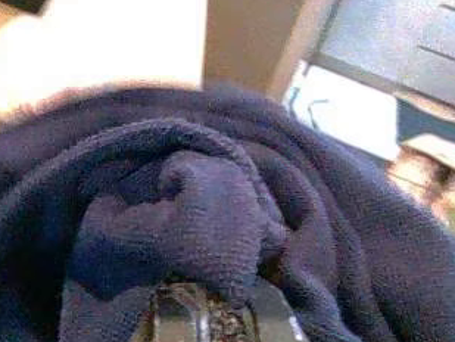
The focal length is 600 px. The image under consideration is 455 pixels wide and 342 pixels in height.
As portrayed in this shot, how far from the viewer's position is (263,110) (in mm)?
142

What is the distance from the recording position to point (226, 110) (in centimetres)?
14.2

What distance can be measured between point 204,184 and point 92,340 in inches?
1.29

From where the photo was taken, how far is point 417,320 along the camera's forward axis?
0.111m

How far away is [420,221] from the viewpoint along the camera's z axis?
0.408 feet

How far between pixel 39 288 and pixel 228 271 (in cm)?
4.4

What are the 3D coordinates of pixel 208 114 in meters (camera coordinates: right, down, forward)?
(-0.005, -0.013, 0.140)

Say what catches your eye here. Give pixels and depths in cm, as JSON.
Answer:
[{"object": "navy garment", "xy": [163, 210], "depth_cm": 10.5}]

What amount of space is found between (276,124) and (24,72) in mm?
425

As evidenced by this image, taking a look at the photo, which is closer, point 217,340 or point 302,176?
point 217,340

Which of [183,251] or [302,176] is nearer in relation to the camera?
[183,251]

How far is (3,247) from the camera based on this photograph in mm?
108

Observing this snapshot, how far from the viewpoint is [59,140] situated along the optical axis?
132 millimetres

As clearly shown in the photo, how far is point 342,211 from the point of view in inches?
5.13

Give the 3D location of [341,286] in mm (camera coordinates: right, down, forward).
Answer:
(21, 22, 117)

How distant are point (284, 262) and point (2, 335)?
0.054 m

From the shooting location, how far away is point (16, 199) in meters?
0.110
